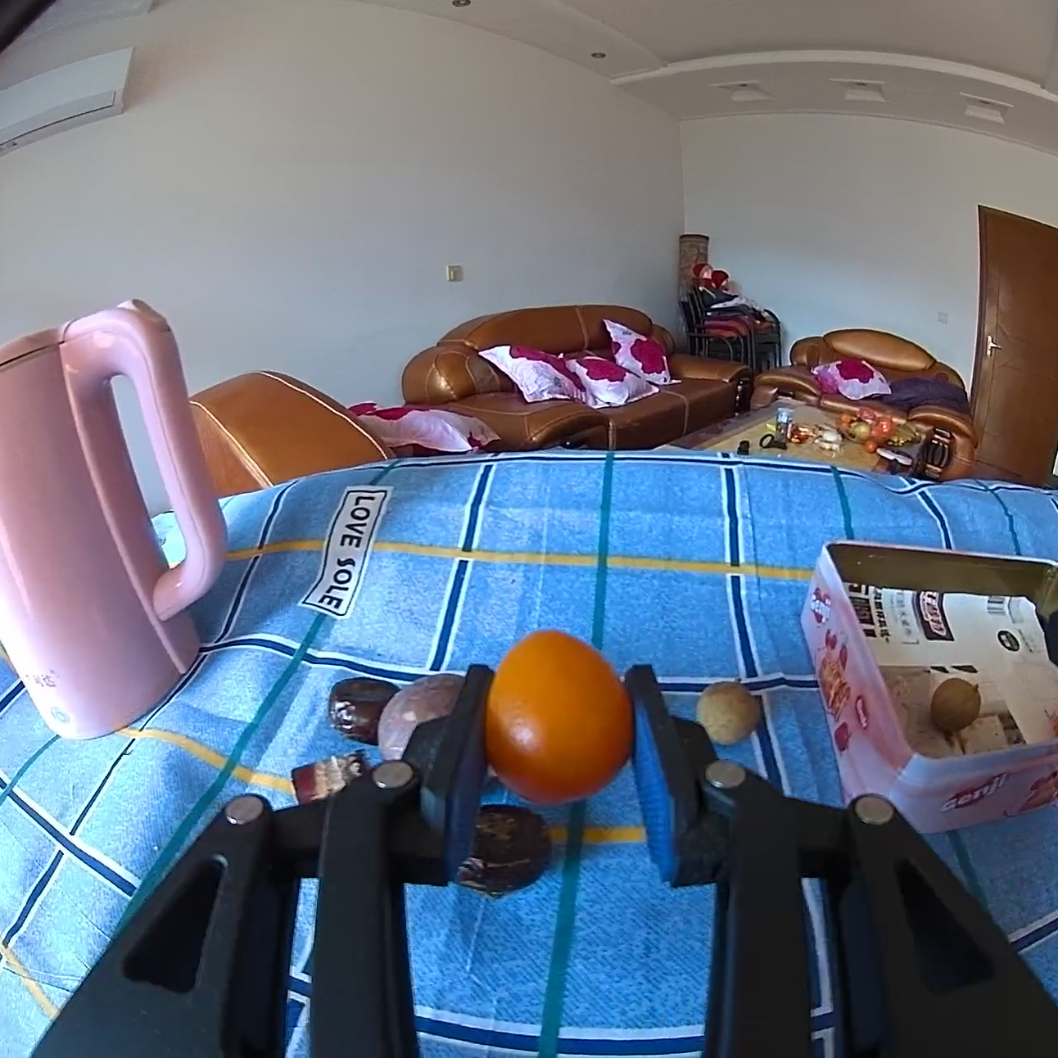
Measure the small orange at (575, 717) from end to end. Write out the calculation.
True size: about 2.9 cm
Edges: (486, 717), (632, 717)
Size in pixels = 632 - 486 = 146 px
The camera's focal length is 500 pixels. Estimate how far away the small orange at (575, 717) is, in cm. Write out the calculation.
Distance = focal length * true size / size in pixels = 500 * 2.9 / 146 = 9.9 cm
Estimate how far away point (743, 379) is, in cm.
312.9
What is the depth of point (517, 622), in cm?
26.2
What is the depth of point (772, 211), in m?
3.223
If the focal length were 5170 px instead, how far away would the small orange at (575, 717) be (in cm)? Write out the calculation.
Distance = focal length * true size / size in pixels = 5170 * 2.9 / 146 = 102.7 cm
